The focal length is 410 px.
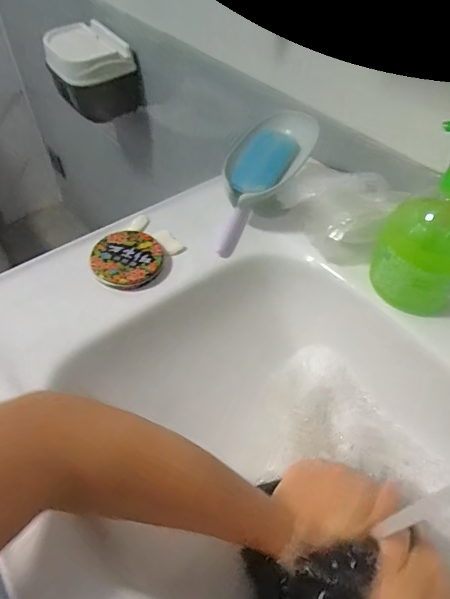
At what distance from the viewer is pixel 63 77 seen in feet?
2.383

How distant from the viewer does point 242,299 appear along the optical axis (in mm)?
454

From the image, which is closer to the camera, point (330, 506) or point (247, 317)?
point (330, 506)

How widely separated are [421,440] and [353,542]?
5.98 inches

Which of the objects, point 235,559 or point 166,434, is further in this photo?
point 235,559

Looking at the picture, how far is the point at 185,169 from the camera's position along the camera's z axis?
992 millimetres

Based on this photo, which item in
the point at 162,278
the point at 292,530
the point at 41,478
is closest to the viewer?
the point at 41,478

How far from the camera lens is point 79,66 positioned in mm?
722

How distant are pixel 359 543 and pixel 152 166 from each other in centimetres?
80.9

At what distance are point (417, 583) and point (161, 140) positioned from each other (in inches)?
33.52

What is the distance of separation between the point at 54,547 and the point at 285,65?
0.536 metres

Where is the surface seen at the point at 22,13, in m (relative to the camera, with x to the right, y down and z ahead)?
(-0.611, -0.861, 1.247)

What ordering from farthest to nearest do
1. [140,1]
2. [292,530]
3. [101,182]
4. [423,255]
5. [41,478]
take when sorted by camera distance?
1. [101,182]
2. [140,1]
3. [423,255]
4. [292,530]
5. [41,478]

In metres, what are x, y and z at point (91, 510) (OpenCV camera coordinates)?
(-0.080, 0.127, 0.248)

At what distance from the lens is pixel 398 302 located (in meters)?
0.396

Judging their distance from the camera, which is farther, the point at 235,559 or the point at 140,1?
the point at 140,1

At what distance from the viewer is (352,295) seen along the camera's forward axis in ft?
1.507

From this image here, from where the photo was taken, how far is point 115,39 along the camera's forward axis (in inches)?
29.40

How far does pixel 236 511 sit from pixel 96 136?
5.279 ft

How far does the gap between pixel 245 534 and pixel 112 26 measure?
84.4cm

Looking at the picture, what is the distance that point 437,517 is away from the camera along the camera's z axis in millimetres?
382

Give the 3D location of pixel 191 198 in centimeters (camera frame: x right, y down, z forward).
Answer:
(-4.0, -12.0, 49.3)

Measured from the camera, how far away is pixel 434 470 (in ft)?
1.342
